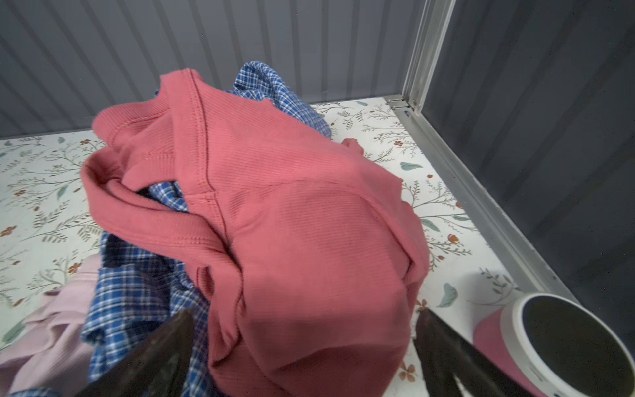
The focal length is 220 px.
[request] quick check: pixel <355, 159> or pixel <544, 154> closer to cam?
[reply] pixel <355, 159>
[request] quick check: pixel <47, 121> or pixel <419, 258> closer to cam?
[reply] pixel <419, 258>
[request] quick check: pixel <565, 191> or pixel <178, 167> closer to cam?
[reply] pixel <178, 167>
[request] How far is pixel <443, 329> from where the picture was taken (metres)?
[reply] 0.078
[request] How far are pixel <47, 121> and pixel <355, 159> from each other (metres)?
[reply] 0.701
